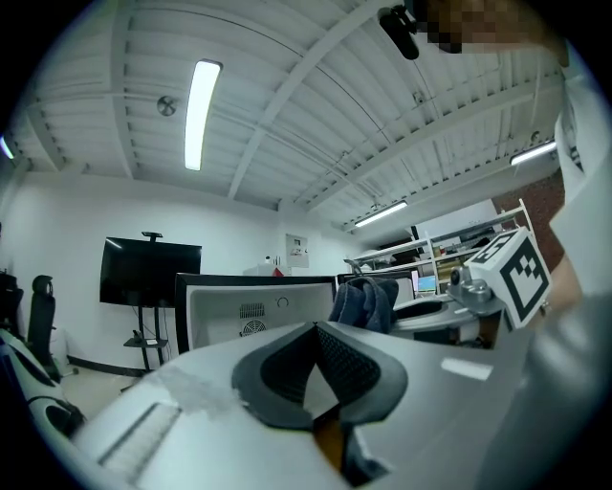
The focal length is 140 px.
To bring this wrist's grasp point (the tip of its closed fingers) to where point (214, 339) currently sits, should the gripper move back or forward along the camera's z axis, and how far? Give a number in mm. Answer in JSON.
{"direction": "forward", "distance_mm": 256}

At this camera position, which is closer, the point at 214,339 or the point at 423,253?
the point at 214,339

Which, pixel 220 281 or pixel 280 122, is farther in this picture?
pixel 280 122

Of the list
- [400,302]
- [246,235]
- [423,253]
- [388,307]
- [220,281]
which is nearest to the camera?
[388,307]

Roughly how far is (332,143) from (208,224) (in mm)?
2157

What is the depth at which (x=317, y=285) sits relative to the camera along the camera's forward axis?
0.42 meters

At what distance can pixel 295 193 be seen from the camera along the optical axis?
8.727ft

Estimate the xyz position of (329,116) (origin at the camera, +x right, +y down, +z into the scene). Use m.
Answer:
(0.200, -1.476, 1.260)

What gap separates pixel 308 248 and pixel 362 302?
2.73m

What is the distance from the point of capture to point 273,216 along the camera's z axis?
9.096 feet

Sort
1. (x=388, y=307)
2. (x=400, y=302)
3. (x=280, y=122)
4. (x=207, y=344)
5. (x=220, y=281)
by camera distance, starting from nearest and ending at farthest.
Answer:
1. (x=388, y=307)
2. (x=220, y=281)
3. (x=207, y=344)
4. (x=400, y=302)
5. (x=280, y=122)

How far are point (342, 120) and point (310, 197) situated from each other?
5.294 feet

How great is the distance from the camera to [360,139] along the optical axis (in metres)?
1.55

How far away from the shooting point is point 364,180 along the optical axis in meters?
2.30

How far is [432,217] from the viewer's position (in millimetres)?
2882

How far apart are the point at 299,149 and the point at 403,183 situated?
2.05 m

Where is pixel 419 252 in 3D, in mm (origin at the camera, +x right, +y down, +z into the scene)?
(2619, 69, 3035)

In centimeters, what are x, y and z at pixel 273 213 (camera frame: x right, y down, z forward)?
(-74.5, -70.8, 278.9)

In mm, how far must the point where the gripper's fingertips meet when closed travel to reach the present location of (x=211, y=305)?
449

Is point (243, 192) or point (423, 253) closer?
point (243, 192)

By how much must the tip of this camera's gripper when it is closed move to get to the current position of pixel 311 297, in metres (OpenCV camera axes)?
(-0.008, 0.115, 0.384)

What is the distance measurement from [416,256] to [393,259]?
23.70 inches

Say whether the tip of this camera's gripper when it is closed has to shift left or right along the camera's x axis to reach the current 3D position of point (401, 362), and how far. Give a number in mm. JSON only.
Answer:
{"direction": "right", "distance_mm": 31}

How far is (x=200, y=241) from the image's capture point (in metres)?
1.84

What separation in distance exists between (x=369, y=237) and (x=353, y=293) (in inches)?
164.68

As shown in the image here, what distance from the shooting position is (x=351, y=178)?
2.14 meters

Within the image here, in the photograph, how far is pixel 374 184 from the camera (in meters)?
2.41
